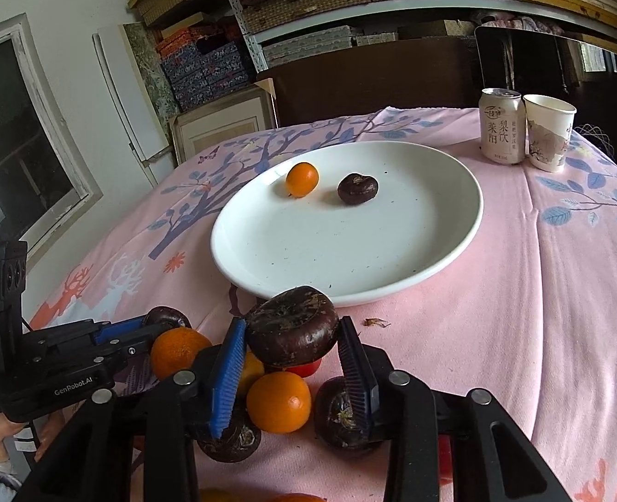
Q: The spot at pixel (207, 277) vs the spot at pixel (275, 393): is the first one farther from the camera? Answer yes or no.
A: yes
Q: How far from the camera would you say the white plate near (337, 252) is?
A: Its depth is about 24.0 cm.
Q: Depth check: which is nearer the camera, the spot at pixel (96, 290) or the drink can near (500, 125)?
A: That would be the drink can near (500, 125).
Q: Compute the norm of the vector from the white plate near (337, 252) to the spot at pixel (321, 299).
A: roughly 11.9 cm
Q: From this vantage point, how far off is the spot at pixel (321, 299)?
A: Approximately 12.4 cm.
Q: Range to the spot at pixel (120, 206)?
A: Looks like 118.1 cm.
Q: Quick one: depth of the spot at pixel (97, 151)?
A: Maybe 102.7 cm.
